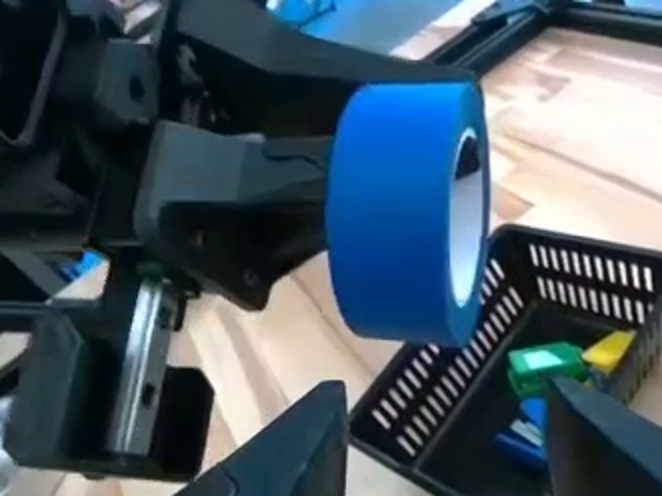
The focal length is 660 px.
Fingertips to the blue tape roll, what's the distance?

44 millimetres

